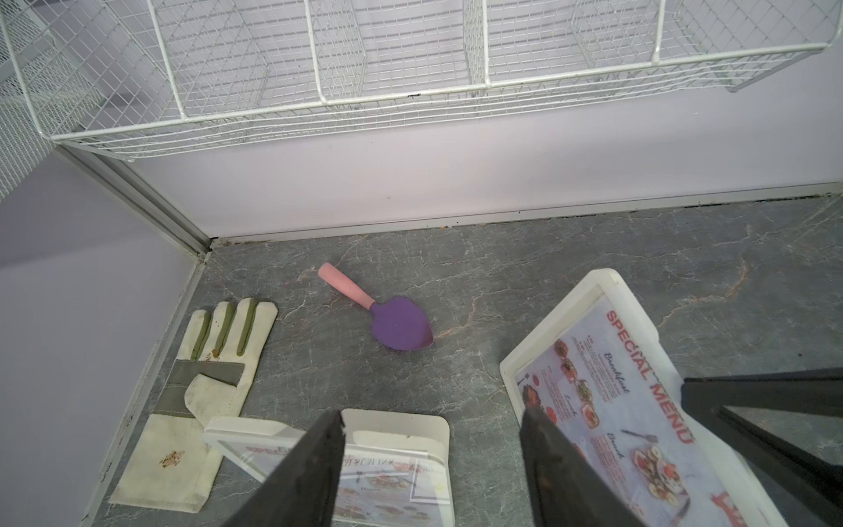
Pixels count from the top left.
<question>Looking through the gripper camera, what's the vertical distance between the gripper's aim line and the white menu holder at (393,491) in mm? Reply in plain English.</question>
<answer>Target offset 154 mm down.</answer>
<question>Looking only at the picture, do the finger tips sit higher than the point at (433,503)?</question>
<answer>Yes.</answer>
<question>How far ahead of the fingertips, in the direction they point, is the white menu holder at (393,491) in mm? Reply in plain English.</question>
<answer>Close to 60 mm.</answer>
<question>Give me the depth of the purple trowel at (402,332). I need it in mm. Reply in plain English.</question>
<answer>Its depth is about 434 mm.</answer>
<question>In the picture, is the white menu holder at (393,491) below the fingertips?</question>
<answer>Yes.</answer>
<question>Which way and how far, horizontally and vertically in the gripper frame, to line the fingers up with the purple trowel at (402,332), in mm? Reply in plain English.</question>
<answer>It's 33 mm left and 197 mm down in the gripper's frame.</answer>
